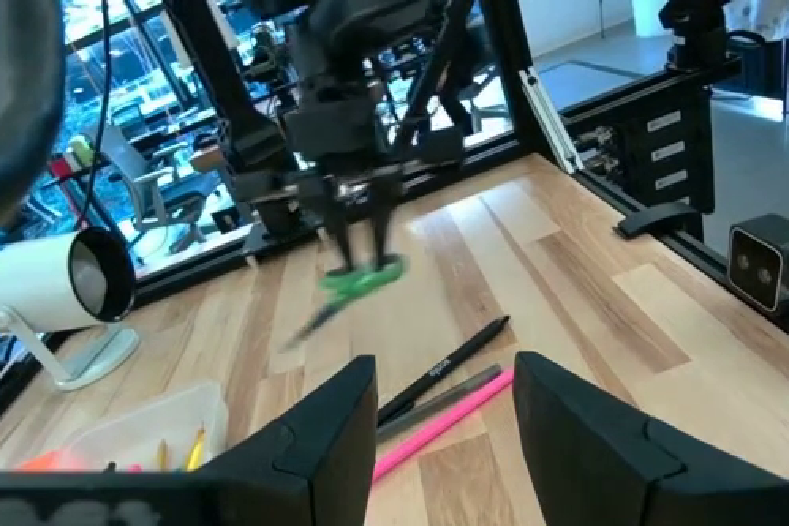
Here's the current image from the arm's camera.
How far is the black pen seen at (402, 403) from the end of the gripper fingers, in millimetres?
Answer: About 261 mm
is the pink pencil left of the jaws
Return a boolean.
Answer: False
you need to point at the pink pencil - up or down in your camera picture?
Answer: Down
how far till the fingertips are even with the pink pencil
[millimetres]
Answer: About 196 mm
